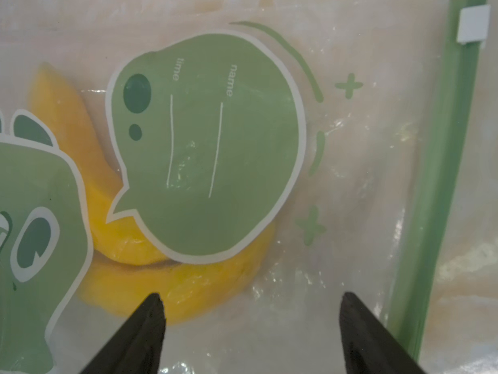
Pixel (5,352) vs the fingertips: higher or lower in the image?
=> lower
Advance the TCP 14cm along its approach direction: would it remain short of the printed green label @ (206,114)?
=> no
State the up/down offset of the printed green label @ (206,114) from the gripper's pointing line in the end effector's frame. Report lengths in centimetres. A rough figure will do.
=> up: 4cm
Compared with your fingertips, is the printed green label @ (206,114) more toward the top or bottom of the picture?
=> top
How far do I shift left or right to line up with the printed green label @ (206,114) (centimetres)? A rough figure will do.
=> left: 2cm
